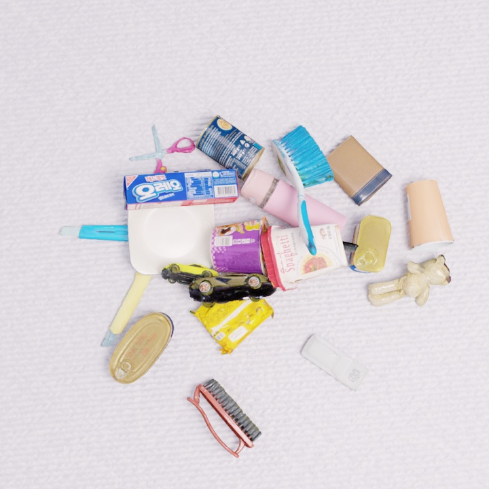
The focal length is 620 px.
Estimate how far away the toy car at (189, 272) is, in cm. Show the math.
Edges: (161, 272), (217, 275)
True span across the view ~ 10.2 cm
Apparent span = sqrt((217 - 161)**2 + (275 - 272)**2) = 56 px
Depth = focal length * true span / apparent span = 620 * 10.2 / 56 = 112.9 cm
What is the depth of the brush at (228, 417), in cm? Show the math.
Edges: (197, 385), (251, 448)
True span across the view ~ 15.1 cm
Apparent span = sqrt((251 - 197)**2 + (448 - 385)**2) = 83 px
Depth = focal length * true span / apparent span = 620 * 15.1 / 83 = 112.8 cm
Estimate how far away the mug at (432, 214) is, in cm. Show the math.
Edges: (424, 180), (432, 248)
True span across the view ~ 12.8 cm
Apparent span = sqrt((432 - 424)**2 + (248 - 180)**2) = 68 px
Depth = focal length * true span / apparent span = 620 * 12.8 / 68 = 116.7 cm
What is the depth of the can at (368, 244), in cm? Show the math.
Edges: (375, 215), (365, 272)
True span across the view ~ 10.7 cm
Apparent span = sqrt((375 - 365)**2 + (272 - 215)**2) = 58 px
Depth = focal length * true span / apparent span = 620 * 10.7 / 58 = 114.4 cm
